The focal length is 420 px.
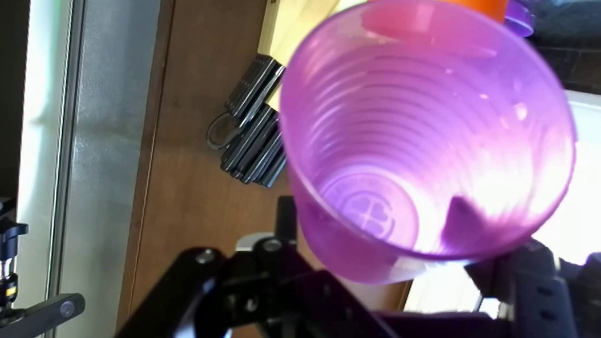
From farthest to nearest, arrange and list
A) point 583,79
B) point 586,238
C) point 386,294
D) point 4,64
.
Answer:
point 4,64
point 386,294
point 586,238
point 583,79

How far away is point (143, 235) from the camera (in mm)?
769

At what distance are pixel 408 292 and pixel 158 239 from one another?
0.540 m

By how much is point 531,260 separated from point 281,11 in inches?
21.84

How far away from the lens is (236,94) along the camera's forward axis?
0.667m

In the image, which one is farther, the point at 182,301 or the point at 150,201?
the point at 150,201

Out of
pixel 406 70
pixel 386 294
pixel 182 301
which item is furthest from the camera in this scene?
pixel 386 294

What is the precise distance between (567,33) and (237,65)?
0.501m

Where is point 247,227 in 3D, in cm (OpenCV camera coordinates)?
(-10.3, 11.4, 81.1)

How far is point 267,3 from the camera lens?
0.678 metres

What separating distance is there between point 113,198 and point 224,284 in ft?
2.426

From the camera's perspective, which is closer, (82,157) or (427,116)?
(427,116)

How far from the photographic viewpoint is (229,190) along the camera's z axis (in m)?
0.779

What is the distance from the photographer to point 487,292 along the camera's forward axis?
13.6cm

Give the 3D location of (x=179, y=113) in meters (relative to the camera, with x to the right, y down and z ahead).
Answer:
(-0.207, -0.094, 0.716)

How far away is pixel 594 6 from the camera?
0.541 metres

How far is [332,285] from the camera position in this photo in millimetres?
95

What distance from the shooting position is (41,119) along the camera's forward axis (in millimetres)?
706

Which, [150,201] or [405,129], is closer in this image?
[405,129]

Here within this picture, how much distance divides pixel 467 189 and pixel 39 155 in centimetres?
76.1

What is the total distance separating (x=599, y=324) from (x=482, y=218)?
0.143 ft

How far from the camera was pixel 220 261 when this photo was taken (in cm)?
11.2

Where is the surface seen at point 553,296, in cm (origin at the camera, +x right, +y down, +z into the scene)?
(5.6, 2.8, 9.3)
